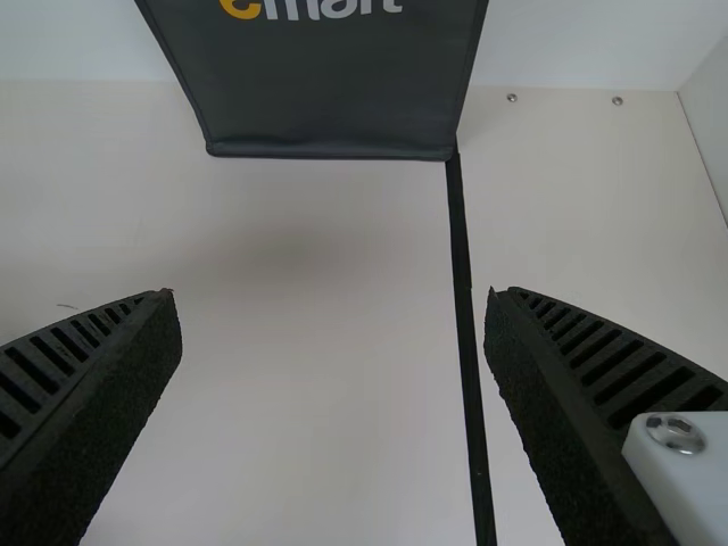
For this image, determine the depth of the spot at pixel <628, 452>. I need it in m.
about 0.063 m
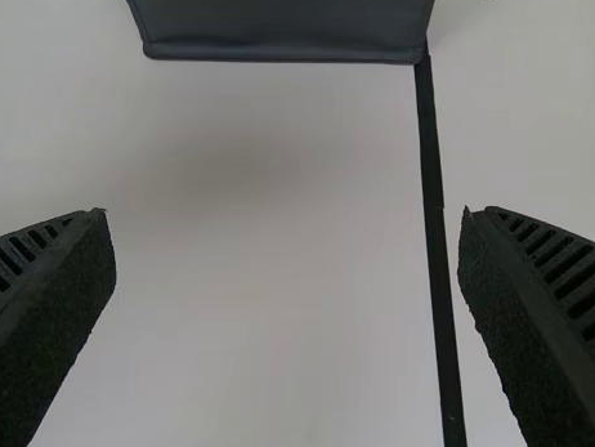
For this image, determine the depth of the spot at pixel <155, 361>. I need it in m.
about 0.419 m
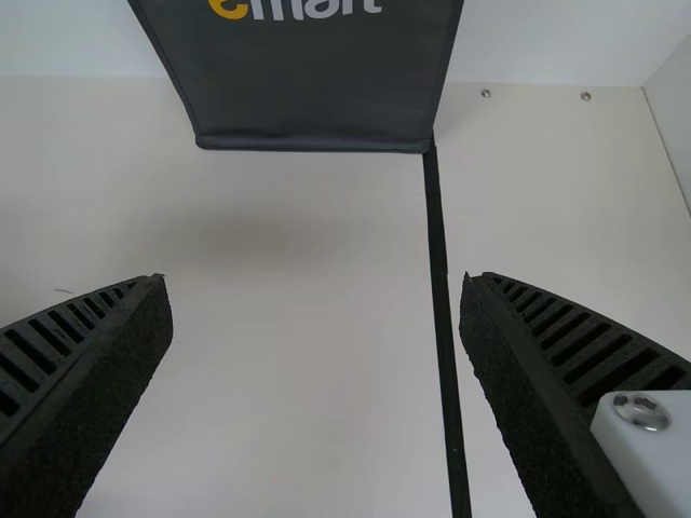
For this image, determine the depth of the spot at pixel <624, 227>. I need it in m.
about 0.493 m
